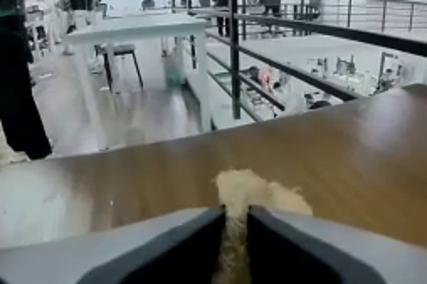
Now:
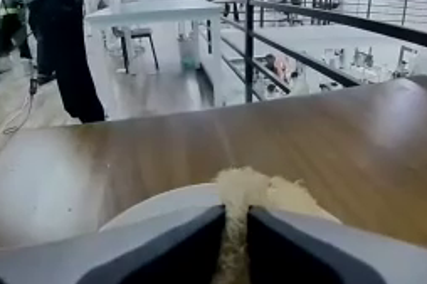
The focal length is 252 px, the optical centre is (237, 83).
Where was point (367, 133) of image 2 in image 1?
[367, 143]
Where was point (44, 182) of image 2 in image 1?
[41, 218]
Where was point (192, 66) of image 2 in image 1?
[177, 81]
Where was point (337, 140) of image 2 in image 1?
[343, 154]
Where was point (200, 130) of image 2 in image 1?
[203, 148]
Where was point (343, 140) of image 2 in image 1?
[349, 153]
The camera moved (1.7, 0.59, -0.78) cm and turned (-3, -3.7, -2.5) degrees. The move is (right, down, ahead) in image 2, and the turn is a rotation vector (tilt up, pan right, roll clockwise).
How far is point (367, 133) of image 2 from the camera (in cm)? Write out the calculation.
Match in image 1: (367, 143)
Lens distortion: too large to triangulate
Depth ≈ 23.9 cm
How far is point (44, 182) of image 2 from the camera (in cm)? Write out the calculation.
Match in image 1: (41, 218)
Lens distortion: too large to triangulate
Depth ≈ 17.0 cm
